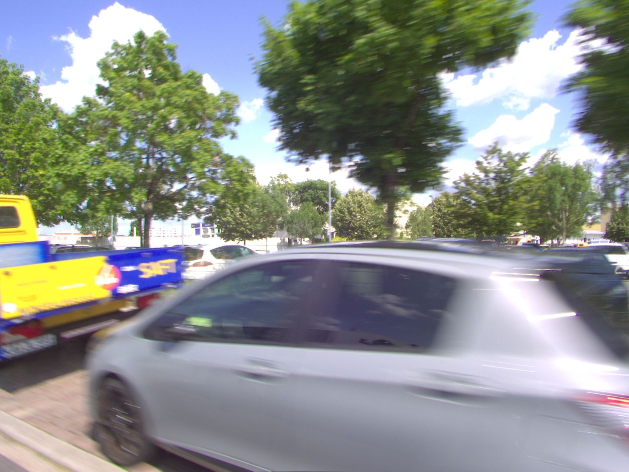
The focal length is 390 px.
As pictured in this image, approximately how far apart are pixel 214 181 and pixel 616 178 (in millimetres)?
19942

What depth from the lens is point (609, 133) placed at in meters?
5.56

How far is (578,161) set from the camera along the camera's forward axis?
36389mm

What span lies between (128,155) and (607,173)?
22.2 metres

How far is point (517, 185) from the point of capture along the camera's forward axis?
70.6ft

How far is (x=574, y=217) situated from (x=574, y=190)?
2690mm

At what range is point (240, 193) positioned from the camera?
13.3 meters

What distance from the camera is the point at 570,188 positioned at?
32.5 meters

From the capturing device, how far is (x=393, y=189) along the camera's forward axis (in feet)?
28.5

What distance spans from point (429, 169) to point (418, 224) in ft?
152

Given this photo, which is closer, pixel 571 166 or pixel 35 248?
pixel 35 248

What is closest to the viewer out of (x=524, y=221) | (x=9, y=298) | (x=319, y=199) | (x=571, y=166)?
(x=9, y=298)

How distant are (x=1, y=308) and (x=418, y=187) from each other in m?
7.63

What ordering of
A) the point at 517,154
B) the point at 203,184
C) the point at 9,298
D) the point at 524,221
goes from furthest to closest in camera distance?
the point at 524,221, the point at 517,154, the point at 203,184, the point at 9,298

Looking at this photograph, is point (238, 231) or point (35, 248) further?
point (238, 231)

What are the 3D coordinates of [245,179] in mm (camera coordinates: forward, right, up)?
(13933, -2509, 1983)

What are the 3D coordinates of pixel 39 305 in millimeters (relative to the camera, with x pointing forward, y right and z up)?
(3698, -2725, -665)

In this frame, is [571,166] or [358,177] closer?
[358,177]

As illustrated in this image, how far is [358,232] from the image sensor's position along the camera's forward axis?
144ft

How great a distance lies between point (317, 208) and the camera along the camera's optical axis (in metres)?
58.8

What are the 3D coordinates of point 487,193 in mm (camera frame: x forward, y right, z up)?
(21954, 9591, 2283)

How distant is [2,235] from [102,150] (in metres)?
5.16

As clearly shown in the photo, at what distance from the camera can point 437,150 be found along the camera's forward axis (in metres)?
9.24
